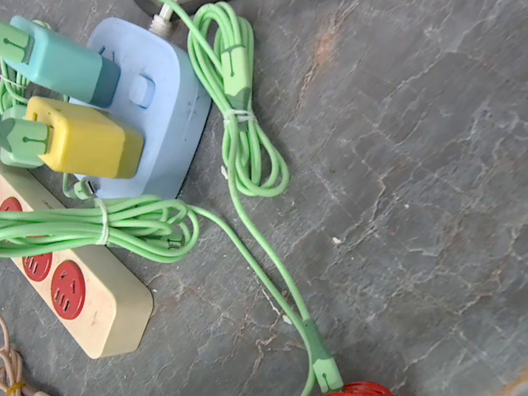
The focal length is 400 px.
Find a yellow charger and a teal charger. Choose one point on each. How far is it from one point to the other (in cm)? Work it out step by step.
Yellow charger: at (95, 147), depth ≈ 20.6 cm
Teal charger: at (68, 68), depth ≈ 21.8 cm
Gap in the image plane ≈ 4.8 cm
Depth gap = 21.8 - 20.6 = 1.2 cm
Total distance = √(gap in the image plane² + depth gap²) = √(4.8² + 1.2²) = 4.9 cm
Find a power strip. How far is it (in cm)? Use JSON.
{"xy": [91, 291], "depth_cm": 25.7}
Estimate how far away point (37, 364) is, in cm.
34.1
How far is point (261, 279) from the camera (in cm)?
22.4
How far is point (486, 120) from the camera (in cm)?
16.6
